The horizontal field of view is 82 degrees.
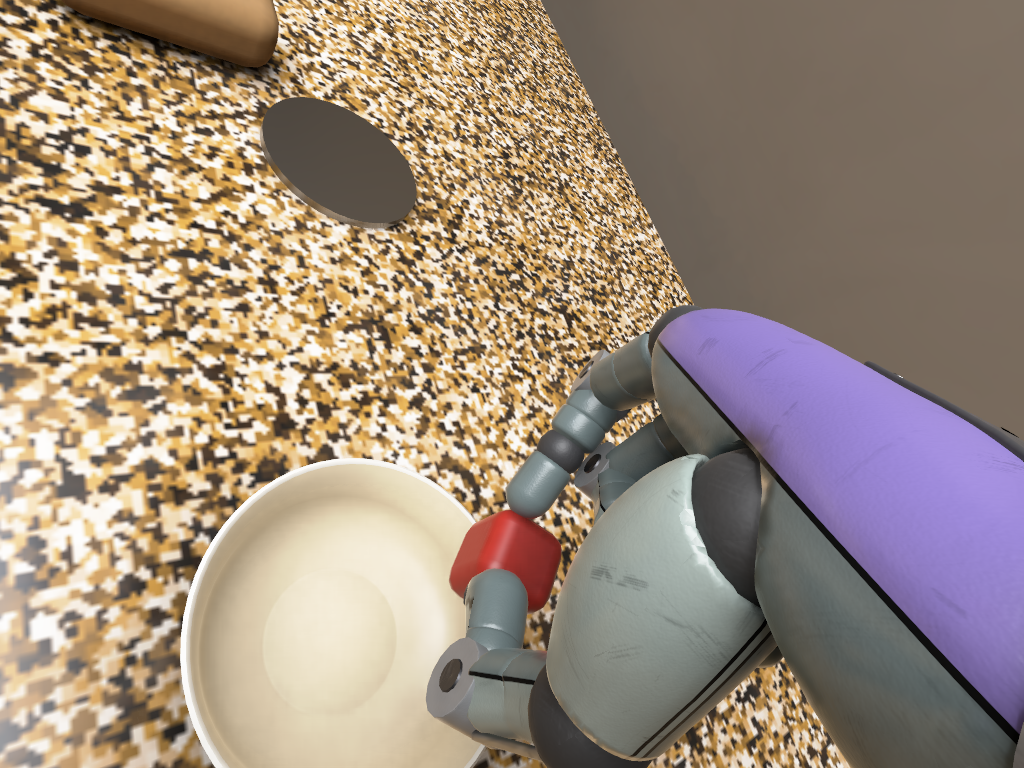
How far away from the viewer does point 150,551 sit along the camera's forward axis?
21.5cm

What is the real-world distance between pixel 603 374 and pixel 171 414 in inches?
7.28

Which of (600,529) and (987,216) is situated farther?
(987,216)

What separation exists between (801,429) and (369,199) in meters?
0.339

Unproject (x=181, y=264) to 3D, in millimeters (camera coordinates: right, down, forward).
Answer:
(-155, -56, 276)

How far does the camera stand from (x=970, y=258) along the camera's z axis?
48.8 cm

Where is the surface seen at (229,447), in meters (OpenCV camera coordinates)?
(-0.119, 0.027, 0.249)

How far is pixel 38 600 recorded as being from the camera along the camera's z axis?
0.190 meters

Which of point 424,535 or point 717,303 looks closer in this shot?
point 424,535

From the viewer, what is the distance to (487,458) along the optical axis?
330 mm

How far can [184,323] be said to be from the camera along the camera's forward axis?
0.263 meters

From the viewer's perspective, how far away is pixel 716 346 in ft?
0.335

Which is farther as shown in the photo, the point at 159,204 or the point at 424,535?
the point at 159,204

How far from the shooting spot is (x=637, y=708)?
85 millimetres

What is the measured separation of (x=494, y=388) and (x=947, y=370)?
0.406 meters

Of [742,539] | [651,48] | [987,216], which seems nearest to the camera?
[742,539]

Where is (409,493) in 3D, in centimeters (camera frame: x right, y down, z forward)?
(-4.3, 4.6, 24.8)

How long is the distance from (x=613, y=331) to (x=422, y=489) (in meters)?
0.266

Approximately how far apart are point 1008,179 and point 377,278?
499mm

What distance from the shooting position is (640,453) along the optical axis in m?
0.151

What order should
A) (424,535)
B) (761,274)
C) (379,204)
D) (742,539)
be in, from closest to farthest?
1. (742,539)
2. (424,535)
3. (379,204)
4. (761,274)

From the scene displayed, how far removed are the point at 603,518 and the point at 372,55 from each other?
18.47 inches

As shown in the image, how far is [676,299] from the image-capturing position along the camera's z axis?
1.841 ft
